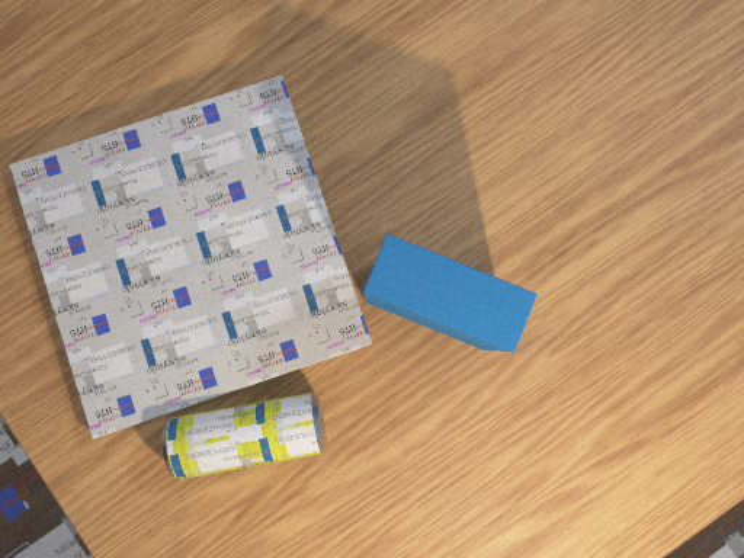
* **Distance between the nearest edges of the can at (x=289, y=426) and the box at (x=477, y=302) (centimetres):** 9
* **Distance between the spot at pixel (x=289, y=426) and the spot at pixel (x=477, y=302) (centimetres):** 20
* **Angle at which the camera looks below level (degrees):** 85
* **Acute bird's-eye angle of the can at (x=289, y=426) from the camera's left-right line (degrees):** 10
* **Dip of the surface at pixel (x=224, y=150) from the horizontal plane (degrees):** 0
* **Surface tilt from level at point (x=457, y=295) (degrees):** 0
